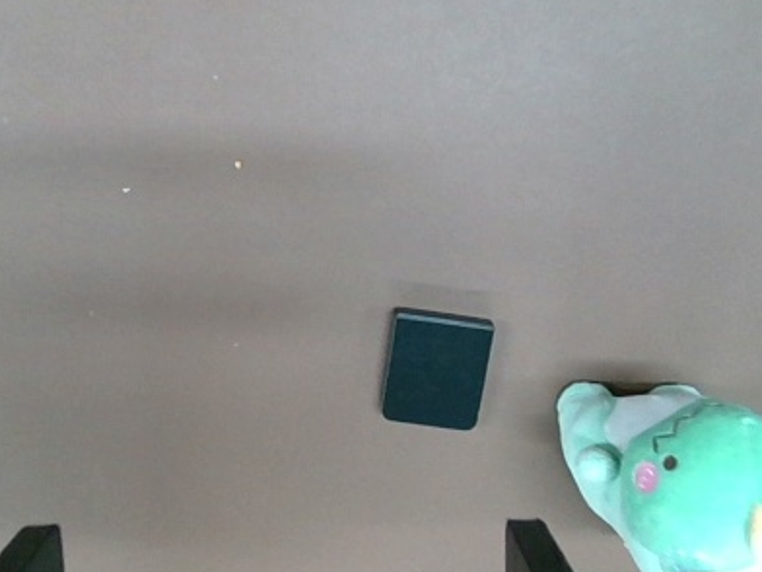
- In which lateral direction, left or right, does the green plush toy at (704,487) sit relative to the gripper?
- Right for the green plush toy at (704,487).
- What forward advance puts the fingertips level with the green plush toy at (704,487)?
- 21.7 centimetres more.
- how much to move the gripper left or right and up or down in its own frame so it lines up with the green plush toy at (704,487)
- Move 20.6 centimetres right and 8.4 centimetres down.
